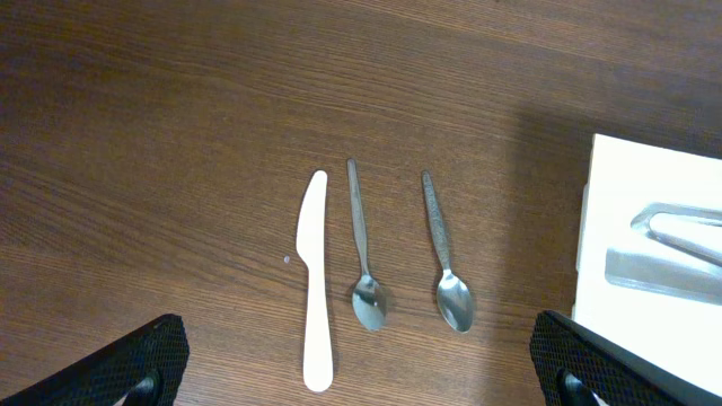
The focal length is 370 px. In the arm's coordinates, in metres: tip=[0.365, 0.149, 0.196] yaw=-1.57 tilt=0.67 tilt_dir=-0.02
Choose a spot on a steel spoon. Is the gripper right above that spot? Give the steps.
Steel spoon: pixel (369, 298)
Spot straight below the gripper: (355, 299)
Error right in the picture ≈ 0.012 m
Error up in the picture ≈ 0.001 m
Picture right, in the arm's axes = (cos(yaw), sin(yaw)) = (cos(-1.57), sin(-1.57)) = (0.001, -1.000)
Picture up, in the arm's axes = (-sin(yaw), cos(yaw)) = (1.000, 0.001)
Move = error right · picture right + error up · picture up = 0.012 · (0.001, -1.000) + 0.001 · (1.000, 0.001) = (0.001, -0.012) m
New position = tip + move = (0.365, 0.149) + (0.001, -0.012) = (0.366, 0.137) m
Length of the move = √(0.001² + (-0.012)²) = 0.012 m
Lined up (within 0.02 m)? 0.012 < 0.02, so yes
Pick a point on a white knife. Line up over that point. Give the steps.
White knife: pixel (309, 235)
Spot straight below the gripper: (355, 299)
Error right in the picture ≈ -0.038 m
Error up in the picture ≈ 0.051 m
Picture right, in the arm's axes = (cos(yaw), sin(yaw)) = (cos(-1.57), sin(-1.57)) = (0.001, -1.000)
Picture up, in the arm's axes = (-sin(yaw), cos(yaw)) = (1.000, 0.001)
Move = error right · picture right + error up · picture up = -0.038 · (0.001, -1.000) + 0.051 · (1.000, 0.001) = (0.051, 0.038) m
New position = tip + move = (0.365, 0.149) + (0.051, 0.038) = (0.416, 0.187) m
Length of the move = √(0.051² + 0.038²) = 0.064 m
Already lined up (within 0.02 m)? 0.064 ≥ 0.02, so no
